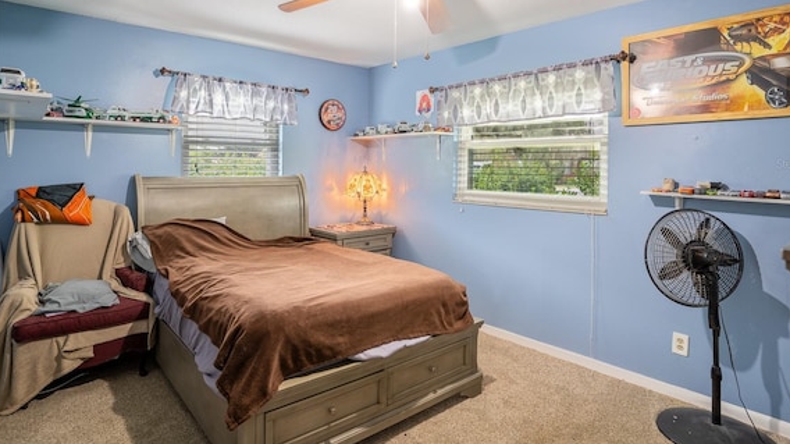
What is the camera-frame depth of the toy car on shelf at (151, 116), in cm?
352.0
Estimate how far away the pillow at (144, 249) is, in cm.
317.2
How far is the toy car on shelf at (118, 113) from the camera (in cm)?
338.5
